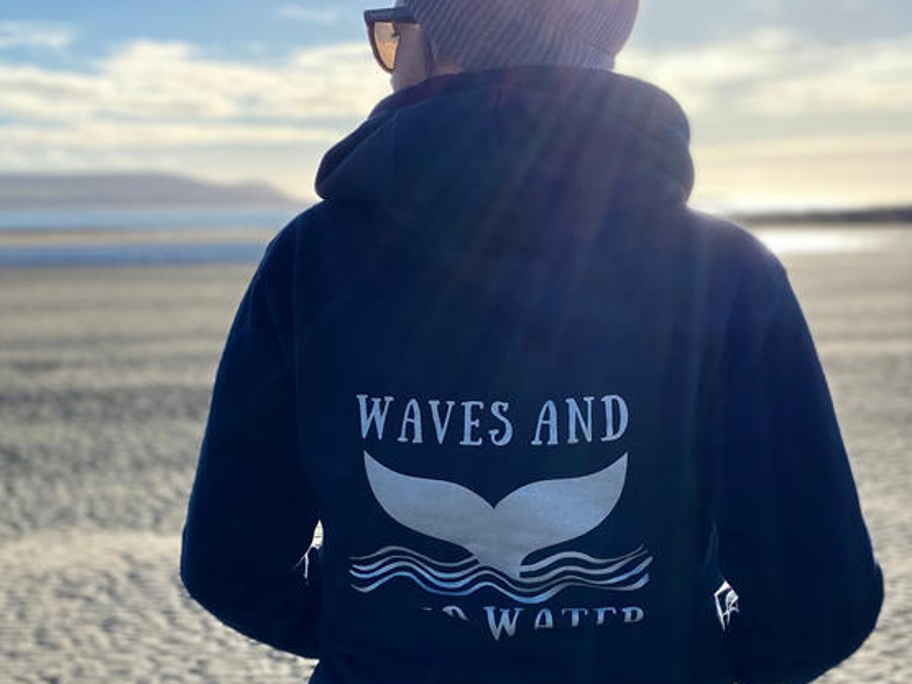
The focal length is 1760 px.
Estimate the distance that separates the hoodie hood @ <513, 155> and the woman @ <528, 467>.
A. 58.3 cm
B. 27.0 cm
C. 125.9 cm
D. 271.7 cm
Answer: B
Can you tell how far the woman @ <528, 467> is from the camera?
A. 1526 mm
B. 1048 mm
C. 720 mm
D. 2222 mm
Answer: A
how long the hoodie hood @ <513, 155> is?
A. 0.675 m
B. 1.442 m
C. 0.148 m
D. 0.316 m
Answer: D
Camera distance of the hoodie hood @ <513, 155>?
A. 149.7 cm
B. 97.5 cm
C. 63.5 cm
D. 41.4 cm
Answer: A
